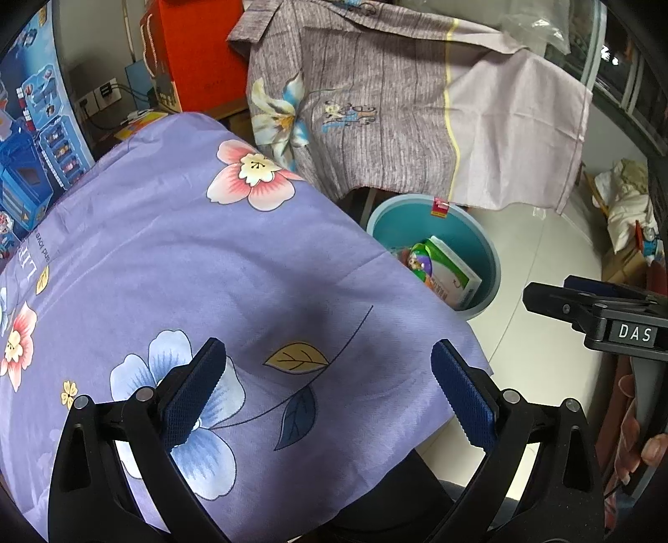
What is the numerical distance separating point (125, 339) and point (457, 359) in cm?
29.6

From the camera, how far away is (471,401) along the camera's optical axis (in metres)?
0.070

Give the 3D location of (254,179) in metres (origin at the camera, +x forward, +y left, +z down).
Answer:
(0.323, 0.098, -0.124)

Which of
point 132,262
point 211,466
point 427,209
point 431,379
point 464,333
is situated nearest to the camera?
point 211,466

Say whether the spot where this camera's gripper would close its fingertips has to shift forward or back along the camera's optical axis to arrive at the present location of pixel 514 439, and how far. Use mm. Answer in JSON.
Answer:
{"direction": "back", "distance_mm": 87}

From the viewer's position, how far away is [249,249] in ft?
0.883

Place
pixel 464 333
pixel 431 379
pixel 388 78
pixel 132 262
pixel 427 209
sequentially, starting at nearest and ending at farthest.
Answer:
pixel 431 379, pixel 464 333, pixel 132 262, pixel 427 209, pixel 388 78

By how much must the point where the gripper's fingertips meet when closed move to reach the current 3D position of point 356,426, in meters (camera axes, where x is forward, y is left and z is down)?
(0.047, -0.024, 0.090)

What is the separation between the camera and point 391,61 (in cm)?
47.7

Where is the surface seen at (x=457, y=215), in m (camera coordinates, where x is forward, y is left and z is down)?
(0.418, -0.239, -0.101)

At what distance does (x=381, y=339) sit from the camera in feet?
0.718

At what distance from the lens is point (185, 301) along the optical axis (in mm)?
234

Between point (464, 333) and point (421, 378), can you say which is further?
point (464, 333)

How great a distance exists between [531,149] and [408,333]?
582mm

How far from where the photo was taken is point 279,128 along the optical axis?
0.502 meters

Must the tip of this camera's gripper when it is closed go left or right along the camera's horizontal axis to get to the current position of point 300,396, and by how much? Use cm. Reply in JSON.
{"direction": "left", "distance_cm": 2.1}

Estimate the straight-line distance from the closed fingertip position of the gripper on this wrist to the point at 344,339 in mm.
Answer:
94

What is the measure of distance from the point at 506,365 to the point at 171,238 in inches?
37.32

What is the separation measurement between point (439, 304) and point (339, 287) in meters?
0.105

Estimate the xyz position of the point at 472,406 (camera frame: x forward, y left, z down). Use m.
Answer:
(0.068, -0.050, 0.046)

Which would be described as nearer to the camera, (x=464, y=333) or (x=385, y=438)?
(x=385, y=438)

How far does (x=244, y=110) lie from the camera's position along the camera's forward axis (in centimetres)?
49.9

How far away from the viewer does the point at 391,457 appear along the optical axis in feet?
0.535

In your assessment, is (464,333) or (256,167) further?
(256,167)

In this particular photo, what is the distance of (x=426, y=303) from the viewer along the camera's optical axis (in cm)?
23.9

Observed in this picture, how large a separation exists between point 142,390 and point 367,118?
56.9 centimetres

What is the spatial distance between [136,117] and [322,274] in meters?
0.831
